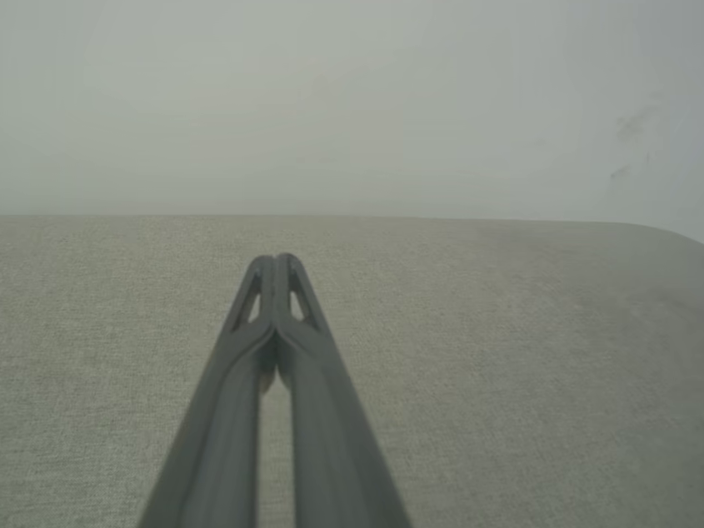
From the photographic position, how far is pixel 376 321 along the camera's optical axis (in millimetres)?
316

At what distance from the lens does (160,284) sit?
311 mm

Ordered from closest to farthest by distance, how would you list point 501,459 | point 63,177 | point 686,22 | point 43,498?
point 43,498 → point 501,459 → point 63,177 → point 686,22

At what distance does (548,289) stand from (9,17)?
676 mm

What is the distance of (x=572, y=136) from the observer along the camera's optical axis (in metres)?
0.753

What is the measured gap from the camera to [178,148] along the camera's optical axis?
0.557 m

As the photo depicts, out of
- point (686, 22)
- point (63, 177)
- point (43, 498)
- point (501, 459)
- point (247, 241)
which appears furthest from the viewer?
point (686, 22)

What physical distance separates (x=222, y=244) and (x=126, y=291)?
0.107 m

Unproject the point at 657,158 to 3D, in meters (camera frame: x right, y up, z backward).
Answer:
(0.593, 0.206, -0.840)

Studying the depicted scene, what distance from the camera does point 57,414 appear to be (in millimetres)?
204

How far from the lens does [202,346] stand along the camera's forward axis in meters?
0.263

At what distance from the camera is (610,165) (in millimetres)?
815

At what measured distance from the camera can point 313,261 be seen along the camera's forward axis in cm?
37.8

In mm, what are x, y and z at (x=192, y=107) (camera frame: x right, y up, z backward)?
(-222, 220, -534)

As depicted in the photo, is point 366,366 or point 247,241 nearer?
point 366,366

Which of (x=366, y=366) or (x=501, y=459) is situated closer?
(x=501, y=459)

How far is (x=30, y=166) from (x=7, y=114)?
7.4cm

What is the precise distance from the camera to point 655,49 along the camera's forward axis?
2.311 ft

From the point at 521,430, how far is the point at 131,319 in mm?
262

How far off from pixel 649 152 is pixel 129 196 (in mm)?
944

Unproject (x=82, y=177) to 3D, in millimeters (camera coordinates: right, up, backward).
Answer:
(-390, 125, -537)

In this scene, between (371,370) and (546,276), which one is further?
(546,276)

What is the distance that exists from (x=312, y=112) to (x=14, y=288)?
1.457ft
